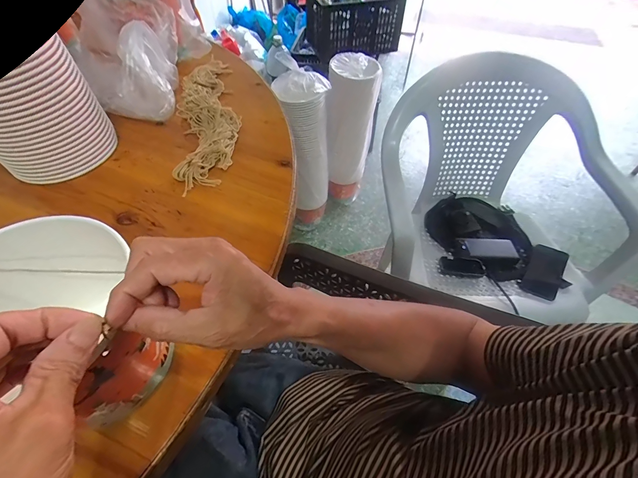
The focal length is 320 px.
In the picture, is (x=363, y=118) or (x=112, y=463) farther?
(x=363, y=118)

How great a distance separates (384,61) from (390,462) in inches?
88.22

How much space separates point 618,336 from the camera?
227 millimetres

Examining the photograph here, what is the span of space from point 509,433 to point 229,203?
0.408 metres

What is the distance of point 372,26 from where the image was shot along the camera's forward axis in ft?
4.887

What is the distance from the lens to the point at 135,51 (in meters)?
0.495

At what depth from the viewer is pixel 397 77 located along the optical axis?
80.99 inches

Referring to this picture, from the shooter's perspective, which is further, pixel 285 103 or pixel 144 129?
pixel 285 103

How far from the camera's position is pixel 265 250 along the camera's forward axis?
41.6 centimetres

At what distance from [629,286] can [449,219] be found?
930 mm

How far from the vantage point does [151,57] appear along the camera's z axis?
21.43 inches

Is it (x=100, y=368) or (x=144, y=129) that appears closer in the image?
(x=100, y=368)

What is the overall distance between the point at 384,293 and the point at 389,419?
182 millimetres

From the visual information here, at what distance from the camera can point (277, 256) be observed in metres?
0.415

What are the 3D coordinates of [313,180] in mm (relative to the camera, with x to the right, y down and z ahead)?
(-20, -209, 1155)

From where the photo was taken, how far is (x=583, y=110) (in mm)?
725

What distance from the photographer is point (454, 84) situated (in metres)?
0.814

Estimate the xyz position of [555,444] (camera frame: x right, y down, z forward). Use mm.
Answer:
(151, 131, 205)

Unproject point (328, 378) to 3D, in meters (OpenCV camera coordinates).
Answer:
(0.014, 0.197, 0.453)

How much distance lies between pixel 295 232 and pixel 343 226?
0.220 meters

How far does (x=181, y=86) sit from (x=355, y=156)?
790mm

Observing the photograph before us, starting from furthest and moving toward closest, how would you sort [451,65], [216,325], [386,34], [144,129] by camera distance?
[386,34] → [451,65] → [144,129] → [216,325]

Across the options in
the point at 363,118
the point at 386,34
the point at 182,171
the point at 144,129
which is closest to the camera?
the point at 182,171
